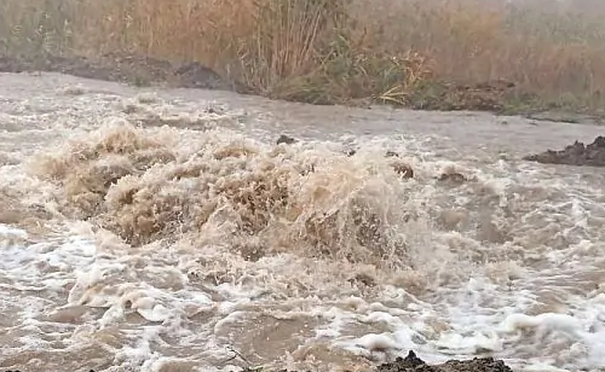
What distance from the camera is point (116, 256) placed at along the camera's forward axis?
5506 millimetres

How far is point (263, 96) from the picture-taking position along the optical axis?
1162 centimetres

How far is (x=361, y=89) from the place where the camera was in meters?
11.7

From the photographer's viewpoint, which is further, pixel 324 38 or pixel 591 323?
pixel 324 38

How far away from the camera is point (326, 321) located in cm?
471

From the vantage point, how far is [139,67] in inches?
496

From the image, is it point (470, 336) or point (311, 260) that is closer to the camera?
point (470, 336)

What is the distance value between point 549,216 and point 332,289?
7.79 feet

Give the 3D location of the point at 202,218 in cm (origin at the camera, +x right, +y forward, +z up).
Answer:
(-68, 615, -22)

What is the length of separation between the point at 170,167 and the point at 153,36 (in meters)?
6.60

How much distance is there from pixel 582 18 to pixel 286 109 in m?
8.85

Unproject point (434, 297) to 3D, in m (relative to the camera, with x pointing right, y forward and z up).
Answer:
(0.76, 5.21, -0.65)

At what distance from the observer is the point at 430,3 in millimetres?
13867

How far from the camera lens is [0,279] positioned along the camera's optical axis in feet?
16.7

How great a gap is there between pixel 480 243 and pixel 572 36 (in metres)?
9.98

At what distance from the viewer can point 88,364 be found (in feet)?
13.4

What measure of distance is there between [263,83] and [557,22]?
23.3ft

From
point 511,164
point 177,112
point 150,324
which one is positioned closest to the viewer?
point 150,324

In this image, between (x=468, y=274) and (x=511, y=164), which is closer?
(x=468, y=274)

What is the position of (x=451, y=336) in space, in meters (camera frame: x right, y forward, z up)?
(0.76, 4.64, -0.77)

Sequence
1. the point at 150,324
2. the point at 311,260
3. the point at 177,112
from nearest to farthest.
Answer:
1. the point at 150,324
2. the point at 311,260
3. the point at 177,112

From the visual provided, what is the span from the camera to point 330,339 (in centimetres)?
449

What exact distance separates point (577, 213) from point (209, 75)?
656 cm
